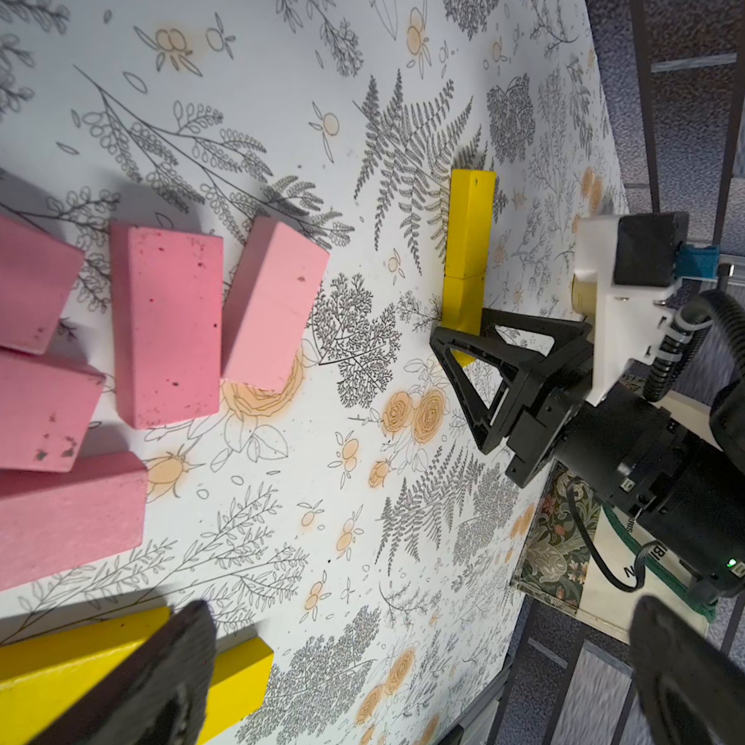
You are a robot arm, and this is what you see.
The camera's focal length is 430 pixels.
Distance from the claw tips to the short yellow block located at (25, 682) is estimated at 5.1 inches.
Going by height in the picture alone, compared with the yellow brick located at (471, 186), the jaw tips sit lower.
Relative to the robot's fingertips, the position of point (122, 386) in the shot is higher.
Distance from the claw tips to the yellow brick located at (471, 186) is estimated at 8.8 inches.
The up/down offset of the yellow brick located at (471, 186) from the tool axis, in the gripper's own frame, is 2.7 inches up.
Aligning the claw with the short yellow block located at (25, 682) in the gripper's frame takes 4.7 inches left and 1.9 inches down.
